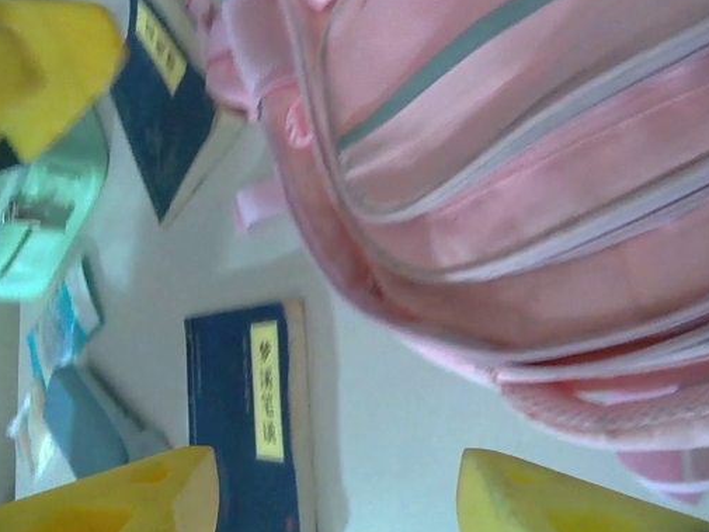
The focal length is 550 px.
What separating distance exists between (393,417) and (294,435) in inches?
2.92

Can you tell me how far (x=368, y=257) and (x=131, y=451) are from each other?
30.5cm

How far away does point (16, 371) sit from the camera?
735mm

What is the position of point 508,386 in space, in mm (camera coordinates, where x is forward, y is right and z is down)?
(220, 61, 48)

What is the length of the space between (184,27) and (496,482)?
0.481 metres

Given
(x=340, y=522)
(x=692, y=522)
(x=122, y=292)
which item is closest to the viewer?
(x=692, y=522)

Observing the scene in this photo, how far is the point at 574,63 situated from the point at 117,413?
0.461 metres

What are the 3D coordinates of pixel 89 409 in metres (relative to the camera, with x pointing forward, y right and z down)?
(0.493, -0.245, 0.133)

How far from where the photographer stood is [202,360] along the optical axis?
43.2 centimetres

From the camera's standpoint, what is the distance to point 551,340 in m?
0.210

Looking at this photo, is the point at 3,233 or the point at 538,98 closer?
the point at 538,98

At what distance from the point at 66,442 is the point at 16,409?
299mm

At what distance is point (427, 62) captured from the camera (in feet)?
0.791

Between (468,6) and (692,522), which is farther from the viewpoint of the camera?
(468,6)

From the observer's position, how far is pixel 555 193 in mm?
210

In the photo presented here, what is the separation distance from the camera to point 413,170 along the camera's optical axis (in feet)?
0.777

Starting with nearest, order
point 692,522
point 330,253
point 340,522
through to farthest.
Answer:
point 692,522, point 330,253, point 340,522

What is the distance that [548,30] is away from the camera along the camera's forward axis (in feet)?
0.685

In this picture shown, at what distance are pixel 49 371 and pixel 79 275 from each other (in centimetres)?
12.7

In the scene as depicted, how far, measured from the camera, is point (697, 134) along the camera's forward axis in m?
0.181

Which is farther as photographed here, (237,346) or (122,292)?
(122,292)

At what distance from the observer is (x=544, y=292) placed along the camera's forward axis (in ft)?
0.701

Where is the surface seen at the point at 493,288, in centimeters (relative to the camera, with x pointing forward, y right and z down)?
(22.9, 5.7, 0.9)
